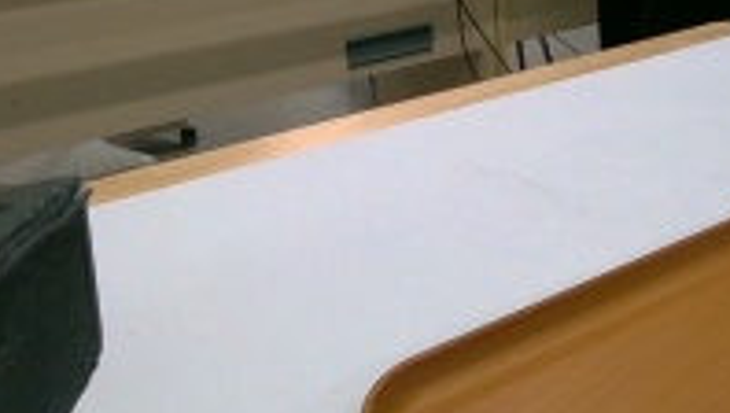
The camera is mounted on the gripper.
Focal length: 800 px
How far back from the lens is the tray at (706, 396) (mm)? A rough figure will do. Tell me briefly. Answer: Around 251 millimeters.
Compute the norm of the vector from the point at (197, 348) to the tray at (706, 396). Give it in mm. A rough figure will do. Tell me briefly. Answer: Estimated: 178 millimeters.
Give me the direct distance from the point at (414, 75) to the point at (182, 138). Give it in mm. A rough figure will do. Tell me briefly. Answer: About 730 millimeters, straight-line.
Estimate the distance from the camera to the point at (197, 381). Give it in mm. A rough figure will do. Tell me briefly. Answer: Somewhere near 286 millimeters.
